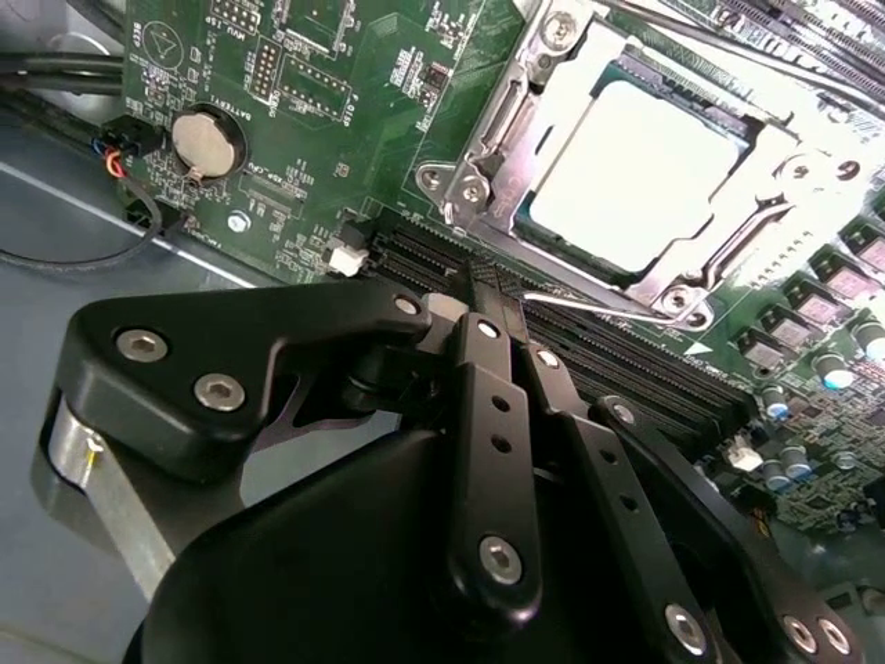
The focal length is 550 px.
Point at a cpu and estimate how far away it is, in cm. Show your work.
Position in the image: (639, 173)
Edges: (592, 252), (681, 111)
Apparent size = sqrt((681 - 592)**2 + (252 - 111)**2) = 167 px
Physical size ~ 4.3 cm
Depth = focal length * physical size / apparent size = 550 * 4.3 / 167 = 14.2 cm
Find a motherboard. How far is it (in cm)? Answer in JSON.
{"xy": [275, 125], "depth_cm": 16.2}
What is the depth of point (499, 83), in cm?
13.9
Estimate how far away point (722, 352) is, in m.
0.18
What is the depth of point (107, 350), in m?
0.07
